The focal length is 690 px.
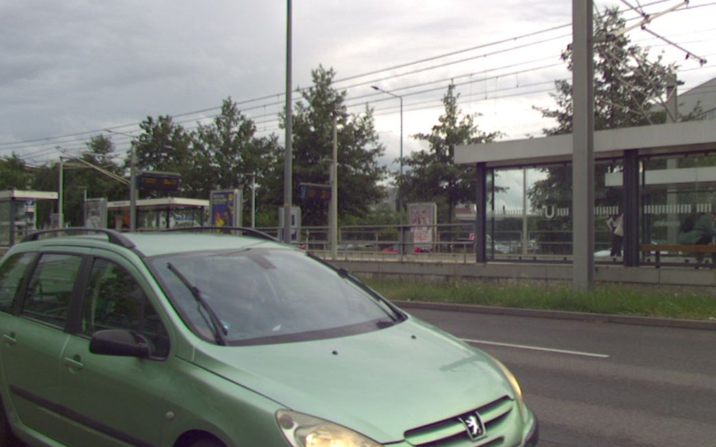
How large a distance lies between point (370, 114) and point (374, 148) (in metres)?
3.05

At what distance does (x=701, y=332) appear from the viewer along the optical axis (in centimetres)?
951

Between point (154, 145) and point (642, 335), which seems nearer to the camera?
point (642, 335)

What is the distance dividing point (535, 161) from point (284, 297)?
448 inches

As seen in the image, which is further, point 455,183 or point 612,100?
point 455,183

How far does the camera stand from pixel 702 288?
1215 cm

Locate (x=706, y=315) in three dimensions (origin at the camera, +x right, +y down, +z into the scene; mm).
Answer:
(5299, 1363, 10098)

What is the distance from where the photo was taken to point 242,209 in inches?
874

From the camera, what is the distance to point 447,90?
47.3m

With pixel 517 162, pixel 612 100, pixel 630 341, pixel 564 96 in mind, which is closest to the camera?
pixel 630 341

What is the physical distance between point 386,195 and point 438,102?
8.32 metres

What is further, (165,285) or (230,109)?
(230,109)

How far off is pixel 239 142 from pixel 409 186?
66.3 ft

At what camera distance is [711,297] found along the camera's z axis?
11.9 metres

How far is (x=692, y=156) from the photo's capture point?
1251cm

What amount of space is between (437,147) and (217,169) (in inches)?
976

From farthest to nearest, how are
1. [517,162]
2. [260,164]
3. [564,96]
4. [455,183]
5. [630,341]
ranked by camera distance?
[260,164], [455,183], [564,96], [517,162], [630,341]

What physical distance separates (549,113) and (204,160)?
121 ft

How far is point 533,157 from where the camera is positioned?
14.6m

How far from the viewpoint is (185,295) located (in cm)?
536

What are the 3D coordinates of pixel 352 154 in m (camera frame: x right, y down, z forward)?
(-0.33, -4.96, 50.93)

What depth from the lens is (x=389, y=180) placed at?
47719mm

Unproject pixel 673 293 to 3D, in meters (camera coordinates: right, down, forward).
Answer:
(5.57, 1.20, 11.76)
